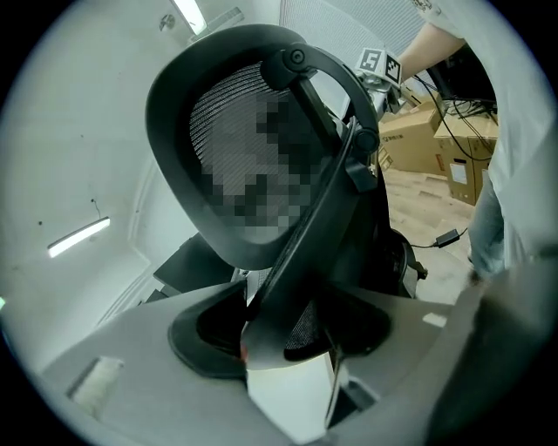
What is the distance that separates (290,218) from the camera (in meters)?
0.113

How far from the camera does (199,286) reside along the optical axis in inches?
18.39

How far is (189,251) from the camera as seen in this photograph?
57.8cm

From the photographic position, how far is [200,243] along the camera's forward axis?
2.220 feet
